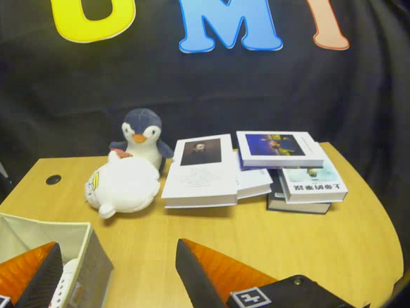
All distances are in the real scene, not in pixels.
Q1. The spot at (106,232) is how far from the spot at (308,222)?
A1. Straight line: 49.2 cm.

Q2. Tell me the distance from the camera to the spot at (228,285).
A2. I'd say 9.6 cm.

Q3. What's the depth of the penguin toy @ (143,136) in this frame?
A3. The penguin toy @ (143,136) sits about 57.3 cm away.

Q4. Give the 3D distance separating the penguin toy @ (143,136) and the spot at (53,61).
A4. Approximately 48.3 cm.

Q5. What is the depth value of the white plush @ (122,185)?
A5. 49.6 cm or so.

